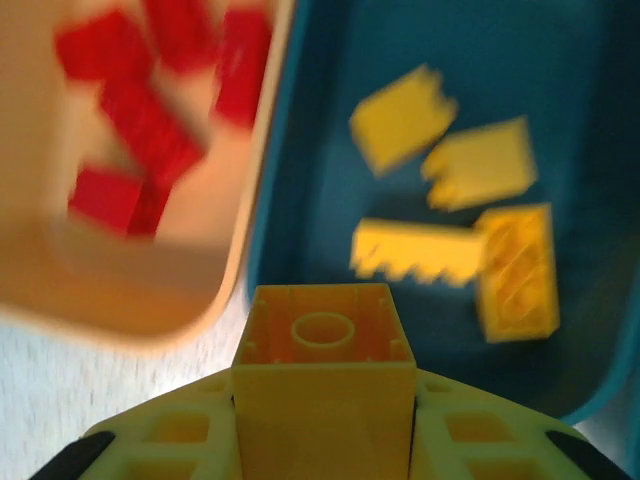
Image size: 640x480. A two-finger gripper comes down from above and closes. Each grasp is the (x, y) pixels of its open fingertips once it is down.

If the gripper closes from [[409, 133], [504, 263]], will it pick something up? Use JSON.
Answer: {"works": false, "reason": "finger_hits_object"}

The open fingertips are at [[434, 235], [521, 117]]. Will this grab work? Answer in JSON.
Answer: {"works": false, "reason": "blocked"}

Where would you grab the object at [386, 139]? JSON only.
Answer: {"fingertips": [[420, 71], [502, 211]]}

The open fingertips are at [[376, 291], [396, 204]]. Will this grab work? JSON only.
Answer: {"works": true}

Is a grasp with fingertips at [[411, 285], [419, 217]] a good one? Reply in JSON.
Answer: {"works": true}

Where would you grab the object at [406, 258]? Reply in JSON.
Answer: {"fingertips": [[408, 293], [419, 209]]}

